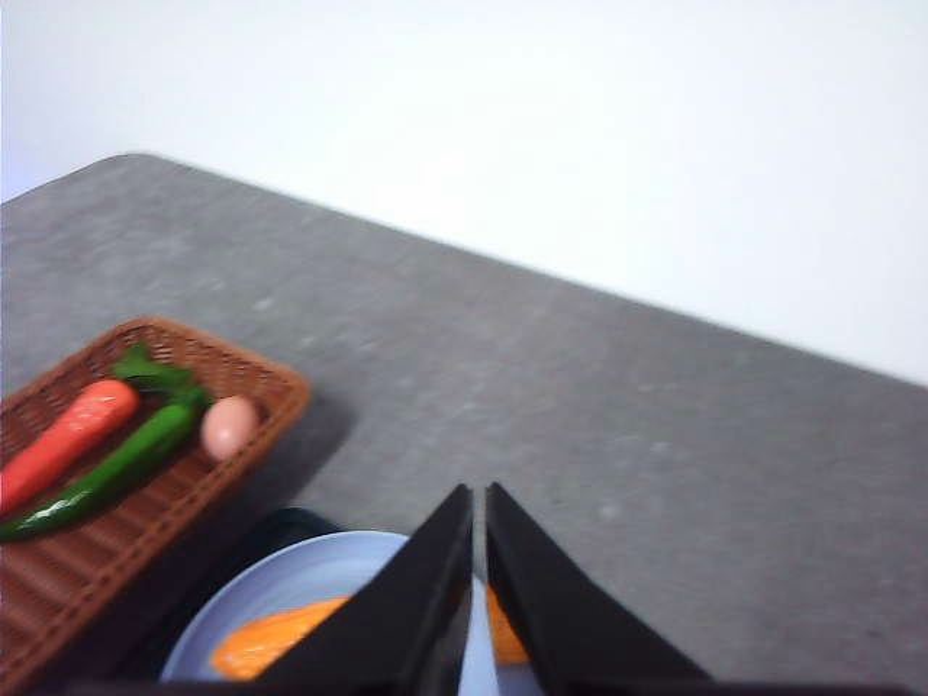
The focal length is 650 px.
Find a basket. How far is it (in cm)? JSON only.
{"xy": [60, 576], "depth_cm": 42.9}
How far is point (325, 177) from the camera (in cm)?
82.9
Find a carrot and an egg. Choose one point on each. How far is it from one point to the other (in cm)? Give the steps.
Carrot: pixel (108, 402), depth ≈ 50.1 cm
Egg: pixel (229, 421), depth ≈ 49.1 cm
Gap across the image ≈ 9.7 cm
Depth gap = 50.1 - 49.1 = 1.0 cm
Total distance = √(gap across the image² + depth gap²) = √(9.7² + 1.0²) = 9.8 cm
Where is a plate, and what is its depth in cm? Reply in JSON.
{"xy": [326, 566], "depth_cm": 43.9}
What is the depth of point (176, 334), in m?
0.55
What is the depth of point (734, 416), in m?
0.58
